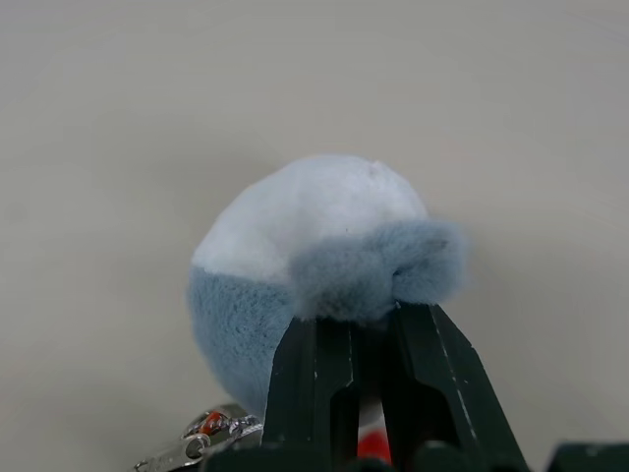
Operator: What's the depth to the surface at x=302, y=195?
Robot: 3.6 inches
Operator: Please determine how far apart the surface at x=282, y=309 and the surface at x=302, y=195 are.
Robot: 1.1 inches
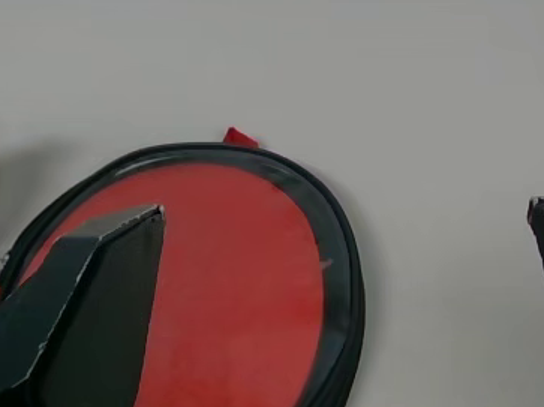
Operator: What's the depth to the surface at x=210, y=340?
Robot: 10.6 inches
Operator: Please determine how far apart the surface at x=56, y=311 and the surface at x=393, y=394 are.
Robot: 8.4 inches
